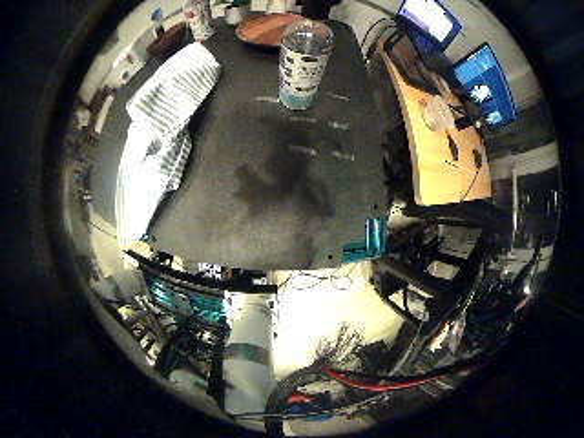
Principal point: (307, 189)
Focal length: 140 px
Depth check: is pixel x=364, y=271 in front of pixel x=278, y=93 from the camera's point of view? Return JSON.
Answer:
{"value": false}
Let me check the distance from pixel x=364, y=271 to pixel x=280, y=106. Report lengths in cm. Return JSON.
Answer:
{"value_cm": 143.4}
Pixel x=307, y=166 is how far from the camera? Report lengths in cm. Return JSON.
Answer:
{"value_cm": 23.9}
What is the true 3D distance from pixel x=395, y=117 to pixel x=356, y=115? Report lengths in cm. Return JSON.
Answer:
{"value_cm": 41.3}
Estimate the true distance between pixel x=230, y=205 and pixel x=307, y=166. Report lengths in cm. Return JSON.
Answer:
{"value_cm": 14.8}
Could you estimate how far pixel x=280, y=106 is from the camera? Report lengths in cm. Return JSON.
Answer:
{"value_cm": 24.2}
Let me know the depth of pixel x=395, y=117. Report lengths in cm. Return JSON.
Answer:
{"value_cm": 52.8}
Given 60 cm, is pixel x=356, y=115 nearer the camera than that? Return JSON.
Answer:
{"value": true}
